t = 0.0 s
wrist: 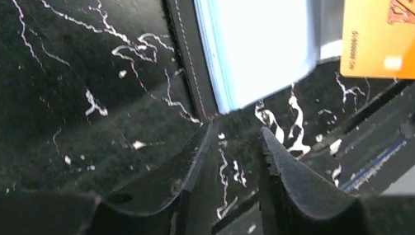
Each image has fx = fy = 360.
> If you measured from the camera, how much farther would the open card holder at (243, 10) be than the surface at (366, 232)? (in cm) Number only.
14
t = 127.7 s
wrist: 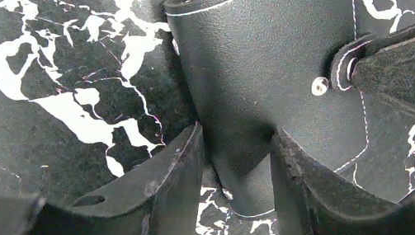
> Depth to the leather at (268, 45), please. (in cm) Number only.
13
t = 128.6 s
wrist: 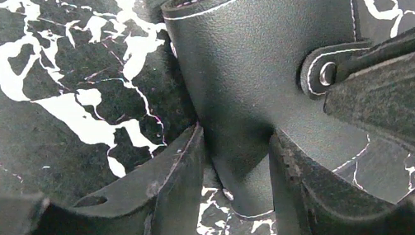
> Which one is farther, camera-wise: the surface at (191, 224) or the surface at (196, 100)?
surface at (196, 100)
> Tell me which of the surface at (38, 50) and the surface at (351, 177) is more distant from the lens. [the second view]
surface at (351, 177)
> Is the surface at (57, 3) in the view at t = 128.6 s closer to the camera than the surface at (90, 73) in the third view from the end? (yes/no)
yes
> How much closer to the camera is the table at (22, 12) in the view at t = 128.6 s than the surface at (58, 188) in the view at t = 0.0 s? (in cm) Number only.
8
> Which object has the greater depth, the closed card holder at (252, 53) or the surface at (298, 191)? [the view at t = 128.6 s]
closed card holder at (252, 53)
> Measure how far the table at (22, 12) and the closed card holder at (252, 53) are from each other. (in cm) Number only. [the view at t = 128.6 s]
8
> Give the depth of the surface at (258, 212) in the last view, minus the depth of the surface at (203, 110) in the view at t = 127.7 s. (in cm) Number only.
3
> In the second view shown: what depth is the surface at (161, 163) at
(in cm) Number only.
10
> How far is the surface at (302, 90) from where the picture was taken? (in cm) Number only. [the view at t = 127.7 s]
14
